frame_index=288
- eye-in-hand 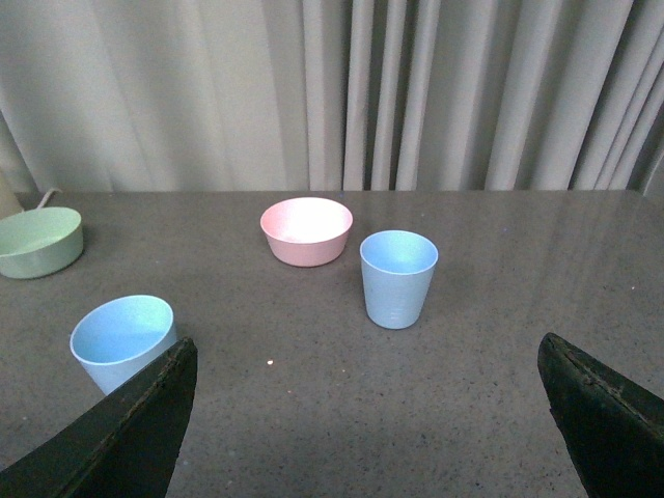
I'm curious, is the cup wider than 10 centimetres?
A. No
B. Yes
A. No

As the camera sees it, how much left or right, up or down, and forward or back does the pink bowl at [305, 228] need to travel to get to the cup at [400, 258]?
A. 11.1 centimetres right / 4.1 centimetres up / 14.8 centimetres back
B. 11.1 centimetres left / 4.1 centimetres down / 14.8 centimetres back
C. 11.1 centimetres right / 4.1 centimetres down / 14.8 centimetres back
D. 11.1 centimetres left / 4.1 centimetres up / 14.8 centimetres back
C. 11.1 centimetres right / 4.1 centimetres down / 14.8 centimetres back

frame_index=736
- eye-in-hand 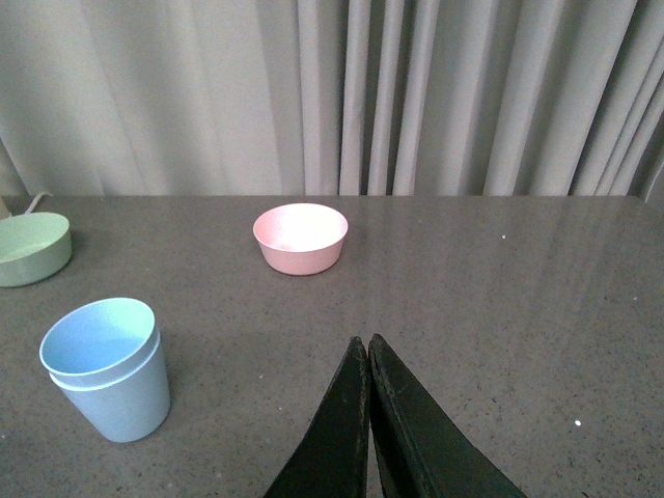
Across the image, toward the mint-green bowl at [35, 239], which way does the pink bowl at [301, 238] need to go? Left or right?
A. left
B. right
A. left

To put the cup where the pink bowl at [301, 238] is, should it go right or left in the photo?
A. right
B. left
A. right

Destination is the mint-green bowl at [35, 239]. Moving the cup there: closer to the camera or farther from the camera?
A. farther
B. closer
A. farther

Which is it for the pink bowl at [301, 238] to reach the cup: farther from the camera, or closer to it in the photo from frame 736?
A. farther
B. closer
B. closer

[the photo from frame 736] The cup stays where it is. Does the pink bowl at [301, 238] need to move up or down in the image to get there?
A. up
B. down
B. down

